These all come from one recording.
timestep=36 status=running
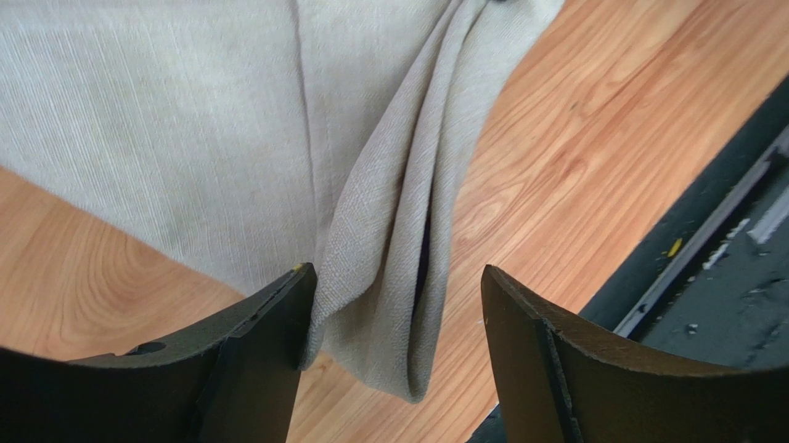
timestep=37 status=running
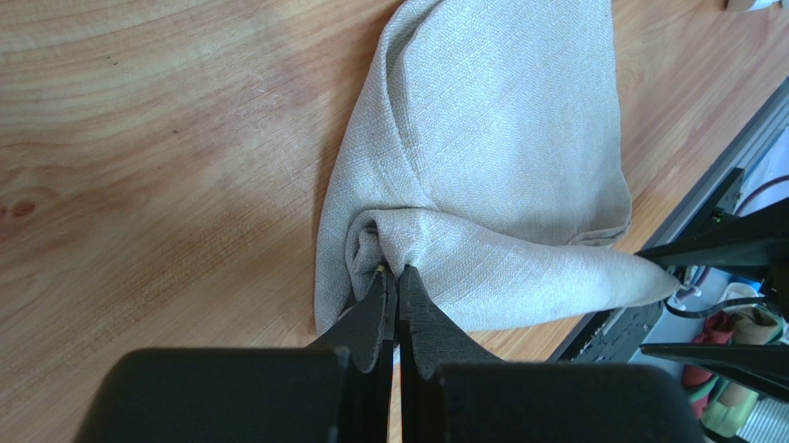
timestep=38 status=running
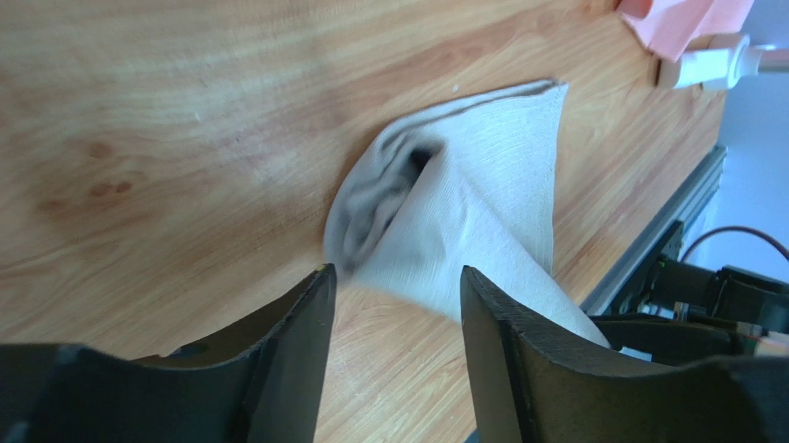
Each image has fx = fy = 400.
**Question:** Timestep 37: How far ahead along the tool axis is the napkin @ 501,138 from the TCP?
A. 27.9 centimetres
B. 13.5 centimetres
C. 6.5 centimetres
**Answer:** C

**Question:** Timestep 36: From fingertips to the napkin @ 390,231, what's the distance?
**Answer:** 1.7 centimetres

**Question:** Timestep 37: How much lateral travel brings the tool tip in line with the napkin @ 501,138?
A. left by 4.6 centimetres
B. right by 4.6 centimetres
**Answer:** B

